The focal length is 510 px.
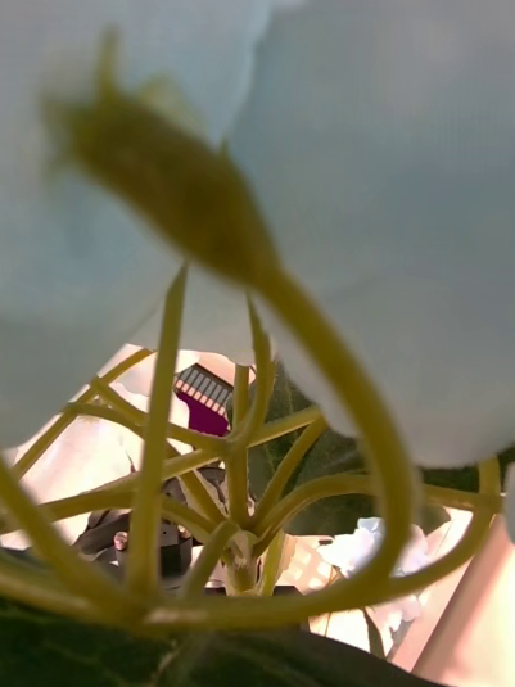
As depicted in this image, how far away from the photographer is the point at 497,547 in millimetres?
486

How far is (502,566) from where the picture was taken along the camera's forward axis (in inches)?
18.36

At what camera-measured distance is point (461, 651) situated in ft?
1.49

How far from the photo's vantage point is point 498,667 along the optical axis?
0.41 meters

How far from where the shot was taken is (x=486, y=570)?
481 millimetres
